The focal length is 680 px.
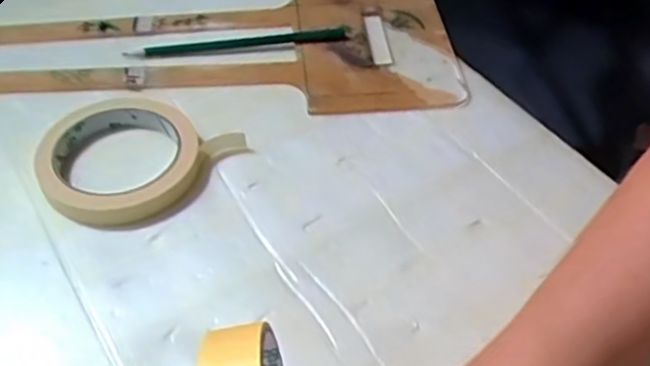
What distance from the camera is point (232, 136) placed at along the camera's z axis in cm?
45.4

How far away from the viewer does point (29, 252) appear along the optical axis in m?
0.401

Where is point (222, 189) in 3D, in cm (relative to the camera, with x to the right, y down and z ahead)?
(-6.6, 0.4, 44.0)

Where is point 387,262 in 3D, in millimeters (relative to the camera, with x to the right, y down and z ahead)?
(37, 48, 405)

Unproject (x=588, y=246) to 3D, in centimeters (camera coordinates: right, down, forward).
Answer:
(12.0, 2.9, 31.0)

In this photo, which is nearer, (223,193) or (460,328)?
(460,328)

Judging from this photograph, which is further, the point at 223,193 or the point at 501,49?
the point at 501,49

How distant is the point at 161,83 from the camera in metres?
0.514

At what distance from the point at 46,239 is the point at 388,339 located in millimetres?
211

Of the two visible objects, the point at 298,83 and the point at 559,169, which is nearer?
the point at 559,169

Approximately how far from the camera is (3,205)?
433 mm

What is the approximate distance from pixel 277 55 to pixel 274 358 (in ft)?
0.927

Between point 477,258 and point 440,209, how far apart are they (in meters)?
0.042

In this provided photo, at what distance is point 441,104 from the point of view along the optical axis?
1.627 feet

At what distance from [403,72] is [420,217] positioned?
0.138 meters

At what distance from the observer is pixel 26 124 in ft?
1.586

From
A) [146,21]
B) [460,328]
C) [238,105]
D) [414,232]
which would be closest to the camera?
[460,328]

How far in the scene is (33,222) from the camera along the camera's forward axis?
0.416 meters

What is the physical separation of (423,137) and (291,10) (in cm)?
17.1

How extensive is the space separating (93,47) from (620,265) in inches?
16.94

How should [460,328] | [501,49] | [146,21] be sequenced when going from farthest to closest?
[501,49] > [146,21] > [460,328]

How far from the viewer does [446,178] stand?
45.0 cm

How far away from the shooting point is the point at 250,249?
0.407 m
